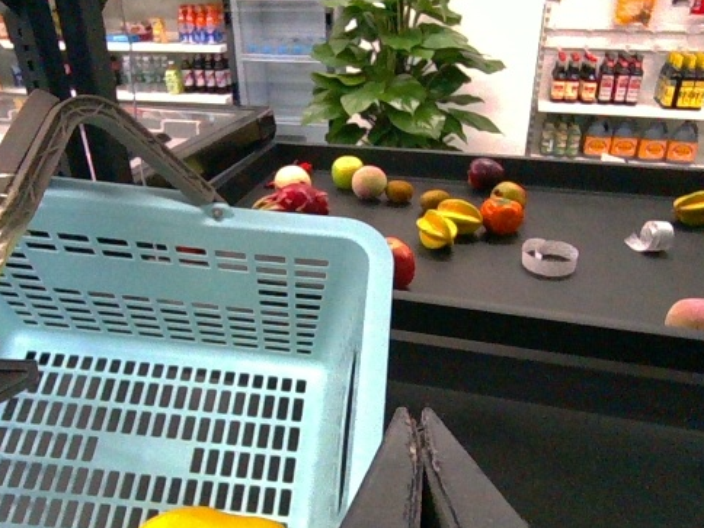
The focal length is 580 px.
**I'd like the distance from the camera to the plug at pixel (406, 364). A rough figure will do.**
no plug in view

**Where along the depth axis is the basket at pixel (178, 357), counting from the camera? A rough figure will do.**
roughly 55 cm

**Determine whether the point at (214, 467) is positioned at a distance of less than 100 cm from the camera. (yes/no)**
yes

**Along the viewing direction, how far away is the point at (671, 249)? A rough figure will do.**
roughly 110 cm

